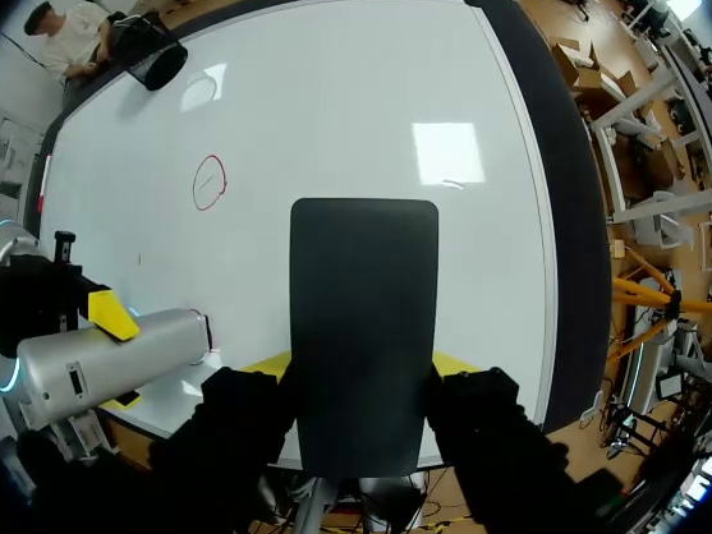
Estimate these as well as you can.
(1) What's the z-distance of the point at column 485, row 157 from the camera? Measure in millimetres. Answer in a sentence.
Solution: From the viewpoint of this photo, the point at column 485, row 157 is 221 millimetres away.
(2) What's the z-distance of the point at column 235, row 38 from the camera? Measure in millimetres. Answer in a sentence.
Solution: From the viewpoint of this photo, the point at column 235, row 38 is 233 millimetres away.
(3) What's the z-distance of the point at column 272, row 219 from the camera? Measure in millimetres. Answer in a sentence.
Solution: From the viewpoint of this photo, the point at column 272, row 219 is 232 millimetres away.
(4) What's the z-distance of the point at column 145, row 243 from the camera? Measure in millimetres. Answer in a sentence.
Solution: From the viewpoint of this photo, the point at column 145, row 243 is 241 millimetres away.
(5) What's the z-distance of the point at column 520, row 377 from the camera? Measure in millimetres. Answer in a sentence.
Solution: From the viewpoint of this photo, the point at column 520, row 377 is 222 millimetres away.
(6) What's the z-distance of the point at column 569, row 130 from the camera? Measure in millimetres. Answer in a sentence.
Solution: From the viewpoint of this photo, the point at column 569, row 130 is 214 millimetres away.
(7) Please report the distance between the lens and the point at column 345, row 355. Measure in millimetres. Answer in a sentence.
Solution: The point at column 345, row 355 appears at a camera distance of 91 millimetres.
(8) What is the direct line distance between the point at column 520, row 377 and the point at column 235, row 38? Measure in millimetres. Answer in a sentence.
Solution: Measured point to point, the point at column 520, row 377 and the point at column 235, row 38 are 530 millimetres apart.
